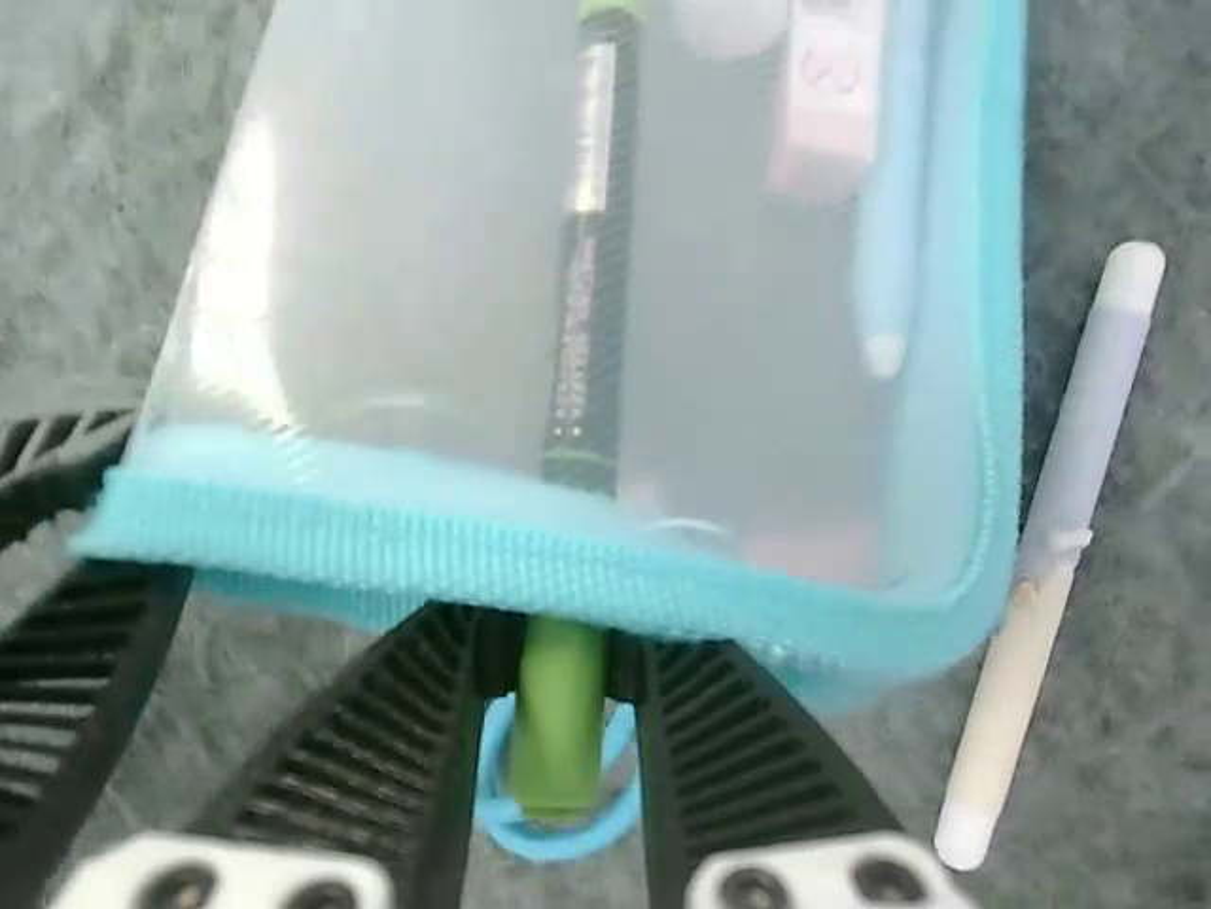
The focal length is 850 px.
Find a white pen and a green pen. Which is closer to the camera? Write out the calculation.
White pen: at (1056, 534), depth ≈ 18.8 cm
Green pen: at (561, 686), depth ≈ 11.4 cm
Depths: 11.4 < 18.8
Answer: green pen
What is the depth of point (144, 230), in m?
0.198
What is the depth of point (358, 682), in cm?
9.3
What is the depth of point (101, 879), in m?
0.071
